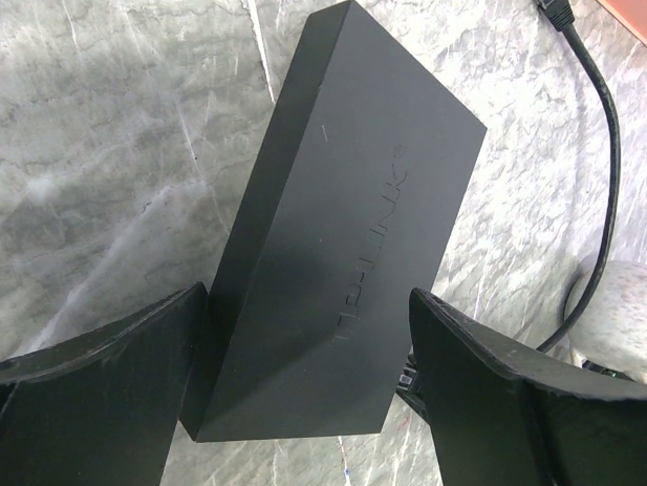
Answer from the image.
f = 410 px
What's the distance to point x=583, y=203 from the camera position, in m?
0.358 meters
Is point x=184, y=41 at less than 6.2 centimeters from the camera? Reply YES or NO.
NO
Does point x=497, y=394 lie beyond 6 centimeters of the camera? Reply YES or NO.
YES
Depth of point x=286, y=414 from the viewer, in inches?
6.2 inches
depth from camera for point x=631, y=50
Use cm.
35.4 centimeters
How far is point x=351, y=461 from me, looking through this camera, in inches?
9.1 inches
